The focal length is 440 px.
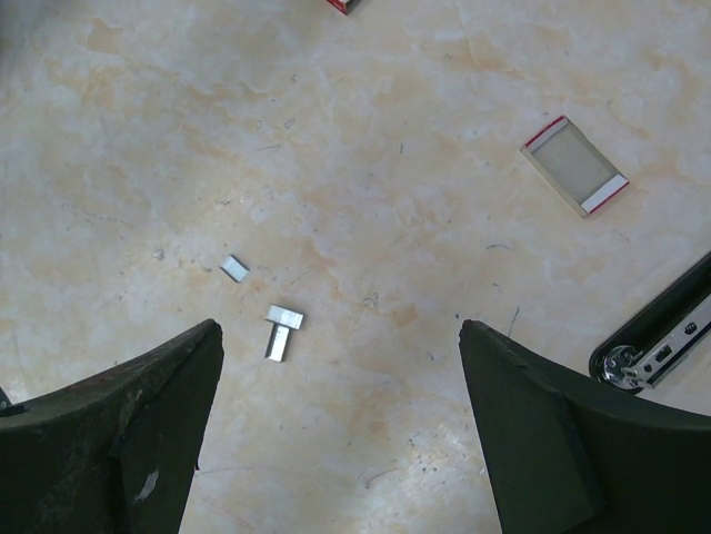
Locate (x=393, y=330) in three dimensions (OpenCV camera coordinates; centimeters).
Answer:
(2.8, 4.3, 31.4)

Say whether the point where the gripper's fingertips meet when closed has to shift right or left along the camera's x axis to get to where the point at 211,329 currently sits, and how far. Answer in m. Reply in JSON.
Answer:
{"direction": "left", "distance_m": 0.041}

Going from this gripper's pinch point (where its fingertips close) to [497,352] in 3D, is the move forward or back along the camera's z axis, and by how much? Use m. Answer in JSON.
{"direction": "back", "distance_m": 0.033}

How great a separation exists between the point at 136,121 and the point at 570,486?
0.392 m

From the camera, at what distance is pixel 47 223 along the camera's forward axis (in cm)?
35.4

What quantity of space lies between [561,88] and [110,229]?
1.208 feet

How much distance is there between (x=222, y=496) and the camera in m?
0.311

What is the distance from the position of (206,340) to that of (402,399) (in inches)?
8.09

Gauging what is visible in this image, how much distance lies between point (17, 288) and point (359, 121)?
307 mm

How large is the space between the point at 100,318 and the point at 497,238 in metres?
0.310

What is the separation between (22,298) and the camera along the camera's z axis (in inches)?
13.69

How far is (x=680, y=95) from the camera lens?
12.41 inches

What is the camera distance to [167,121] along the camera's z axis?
355 mm

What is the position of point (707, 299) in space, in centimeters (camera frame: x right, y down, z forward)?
(22.9, 1.9, 27.9)

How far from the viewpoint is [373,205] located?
328mm

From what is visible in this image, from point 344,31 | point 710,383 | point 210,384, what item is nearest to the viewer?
point 210,384

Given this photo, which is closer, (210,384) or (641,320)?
(210,384)

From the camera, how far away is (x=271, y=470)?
310 mm

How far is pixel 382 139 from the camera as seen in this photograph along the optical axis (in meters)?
0.334

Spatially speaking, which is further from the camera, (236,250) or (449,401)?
(236,250)

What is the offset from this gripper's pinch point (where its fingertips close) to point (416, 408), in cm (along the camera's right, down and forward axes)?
(4.6, 7.7, 15.6)

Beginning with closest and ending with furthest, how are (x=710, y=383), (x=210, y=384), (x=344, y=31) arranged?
1. (x=210, y=384)
2. (x=710, y=383)
3. (x=344, y=31)

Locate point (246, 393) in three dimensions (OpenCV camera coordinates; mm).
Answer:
(-80, 90, 319)

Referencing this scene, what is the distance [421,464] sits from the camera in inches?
11.82

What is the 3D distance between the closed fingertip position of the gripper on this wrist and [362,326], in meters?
0.169

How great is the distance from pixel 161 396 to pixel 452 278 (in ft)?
0.804

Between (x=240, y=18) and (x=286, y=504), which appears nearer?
(x=286, y=504)
